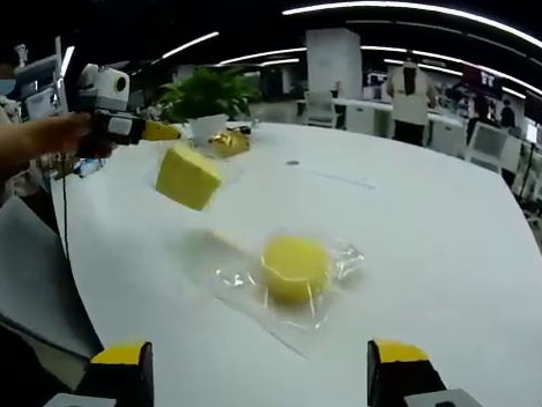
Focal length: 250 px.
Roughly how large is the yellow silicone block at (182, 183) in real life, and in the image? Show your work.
True span ≈ 6.9 cm
Edges: (173, 199), (201, 155)
Span in the image = √((201 - 173)² + (199 - 155)²) = 52 px
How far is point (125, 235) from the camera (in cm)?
42.5
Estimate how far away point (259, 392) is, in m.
0.18
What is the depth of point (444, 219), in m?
0.38
